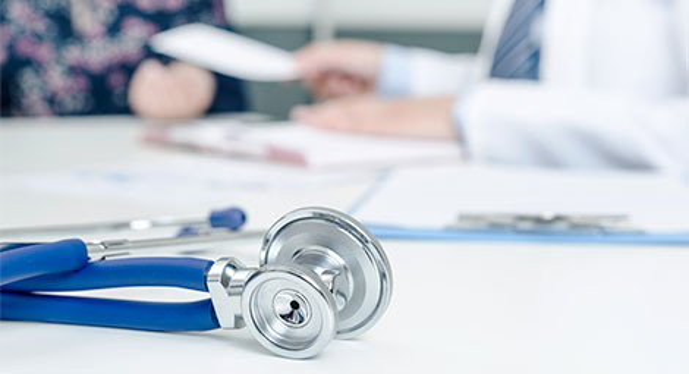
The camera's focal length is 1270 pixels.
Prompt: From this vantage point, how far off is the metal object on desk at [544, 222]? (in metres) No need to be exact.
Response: The range from the camera to the metal object on desk at [544, 222] is 0.70 m.

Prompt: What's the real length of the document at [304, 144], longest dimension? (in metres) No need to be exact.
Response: The estimated length of the document at [304, 144] is 0.24 m.

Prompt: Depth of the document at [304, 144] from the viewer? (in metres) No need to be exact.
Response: The distance between the lens and the document at [304, 144] is 0.99 m.

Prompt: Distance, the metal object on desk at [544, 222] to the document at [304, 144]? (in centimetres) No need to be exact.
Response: The Euclidean distance from the metal object on desk at [544, 222] to the document at [304, 144] measures 33 cm.

